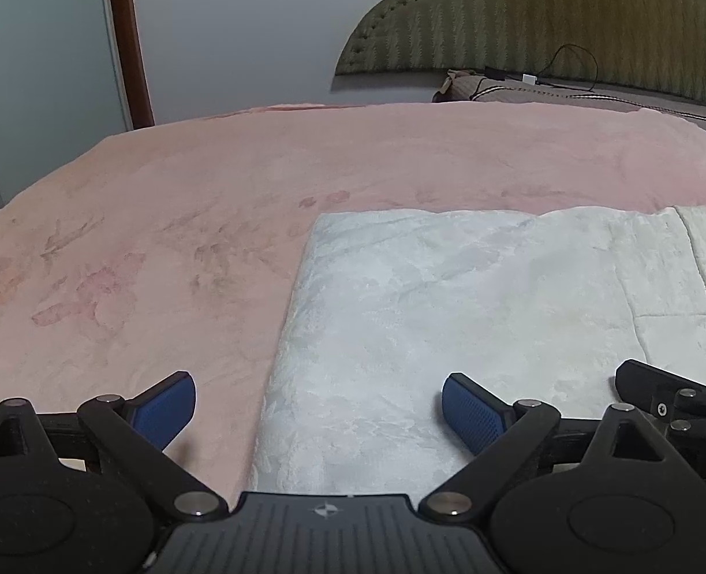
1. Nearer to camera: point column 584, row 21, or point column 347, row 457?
Point column 347, row 457
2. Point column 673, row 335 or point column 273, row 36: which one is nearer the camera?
Point column 673, row 335
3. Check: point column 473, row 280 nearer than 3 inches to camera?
Nope
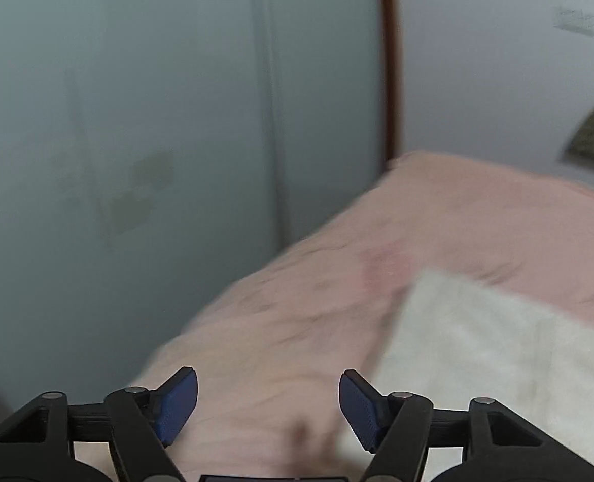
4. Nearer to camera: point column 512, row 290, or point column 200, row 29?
Point column 512, row 290
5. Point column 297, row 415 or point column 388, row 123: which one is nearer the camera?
Point column 297, row 415
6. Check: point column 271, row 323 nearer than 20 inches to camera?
Yep
